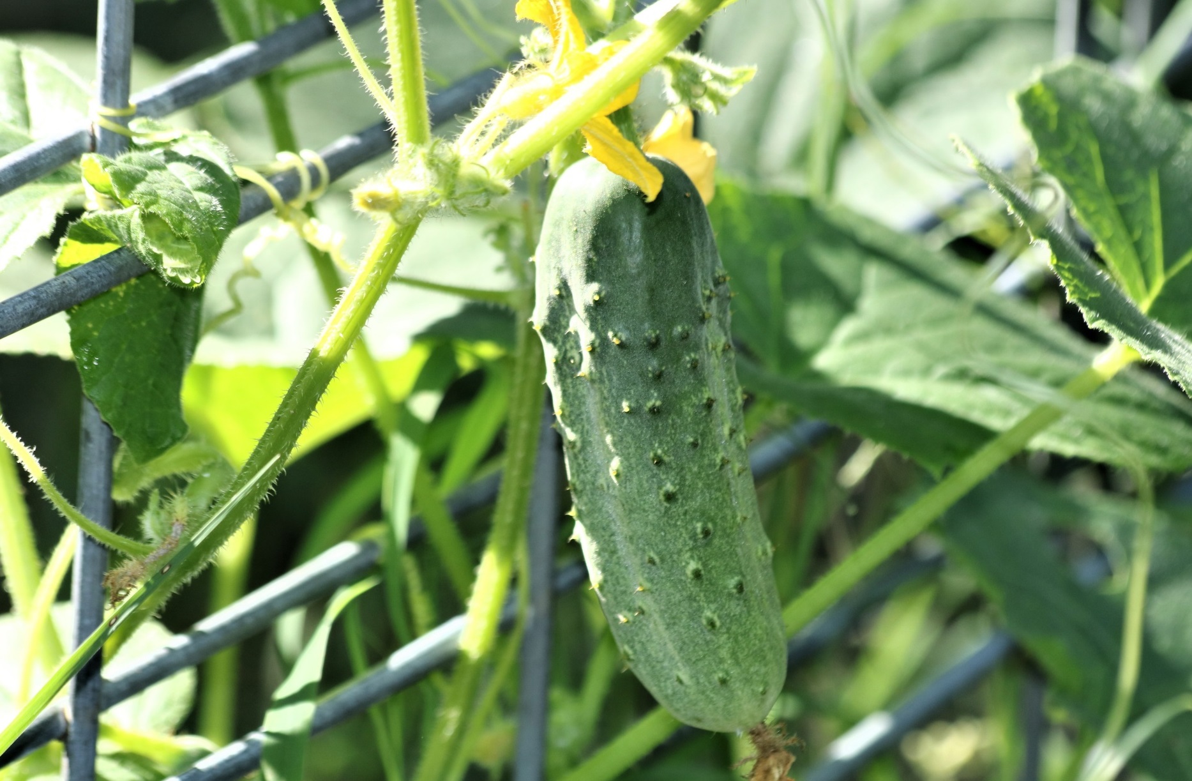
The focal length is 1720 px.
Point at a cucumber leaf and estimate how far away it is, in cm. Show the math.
Pixel: (160, 304)
Opposite edges: (129, 449), (172, 135)
Apparent size = √((172 − 129)² + (449 − 135)²) = 317 px
Physical size ≈ 6.4 cm
Distance from the camera = focal length × physical size / apparent size = 1720 × 6.4 / 317 = 34.7 cm
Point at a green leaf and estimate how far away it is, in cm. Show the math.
Pixel: (133, 343)
Opposite edges: (97, 212), (159, 453)
Apparent size = √((159 − 97)² + (453 − 212)²) = 249 px
Physical size ≈ 5.1 cm
Distance from the camera = focal length × physical size / apparent size = 1720 × 5.1 / 249 = 35.2 cm
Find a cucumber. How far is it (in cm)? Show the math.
Pixel: (657, 444)
Opposite edges: (595, 162), (719, 730)
Apparent size = √((719 − 595)² + (730 − 162)²) = 581 px
Physical size ≈ 11.9 cm
Distance from the camera = focal length × physical size / apparent size = 1720 × 11.9 / 581 = 35.2 cm
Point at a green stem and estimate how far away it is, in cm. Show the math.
Pixel: (303, 394)
Opposite edges: (152, 608), (414, 222)
Apparent size = √((414 − 152)² + (608 − 222)²) = 467 px
Physical size ≈ 9.1 cm
Distance from the camera = focal length × physical size / apparent size = 1720 × 9.1 / 467 = 33.5 cm
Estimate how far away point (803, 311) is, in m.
0.510
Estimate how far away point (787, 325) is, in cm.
50.6
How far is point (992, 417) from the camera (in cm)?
46.2
